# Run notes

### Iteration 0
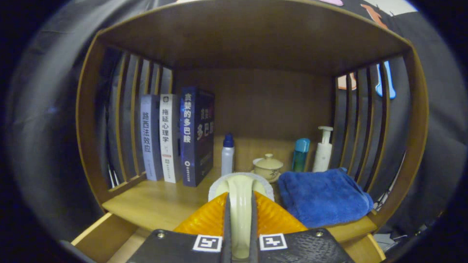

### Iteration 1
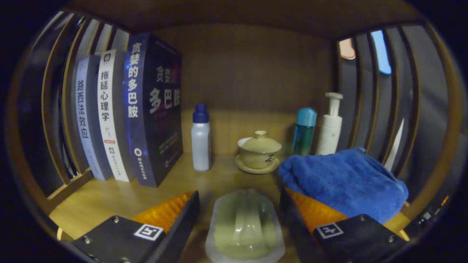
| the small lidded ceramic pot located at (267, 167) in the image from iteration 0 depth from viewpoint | 373 mm |
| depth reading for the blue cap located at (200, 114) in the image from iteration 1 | 249 mm |
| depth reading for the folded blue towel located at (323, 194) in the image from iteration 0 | 231 mm |
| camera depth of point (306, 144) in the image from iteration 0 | 373 mm |
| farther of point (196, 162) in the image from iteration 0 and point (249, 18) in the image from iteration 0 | point (196, 162) in the image from iteration 0 |
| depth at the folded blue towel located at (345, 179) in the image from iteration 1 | 151 mm |
